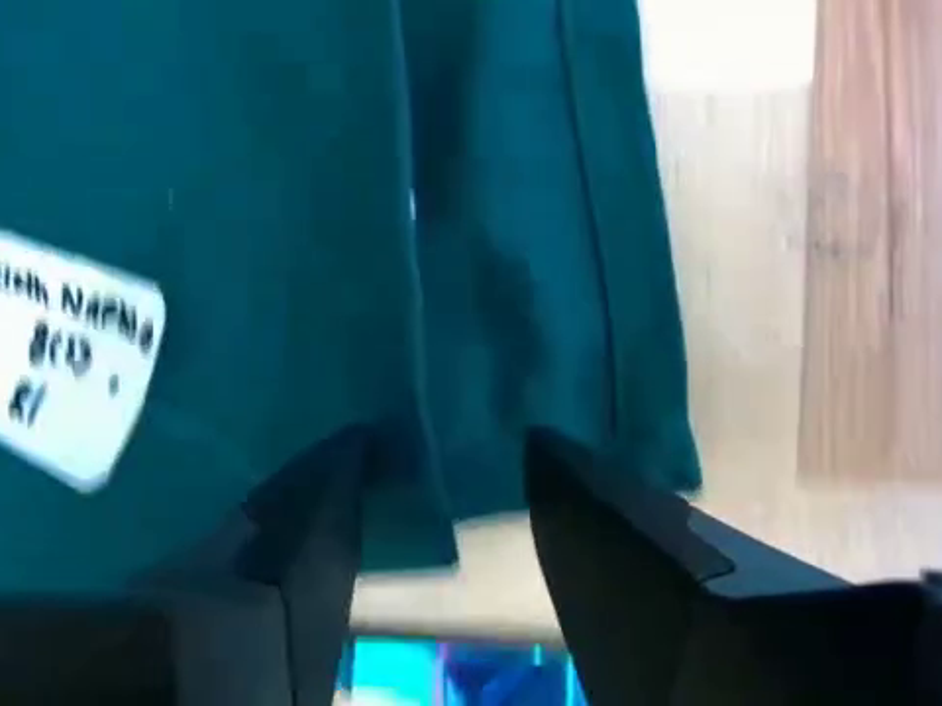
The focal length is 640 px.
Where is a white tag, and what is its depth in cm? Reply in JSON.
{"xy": [44, 379], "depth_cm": 11.8}
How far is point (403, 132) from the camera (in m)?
0.10
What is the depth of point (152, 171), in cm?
11.1
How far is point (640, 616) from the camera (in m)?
0.07
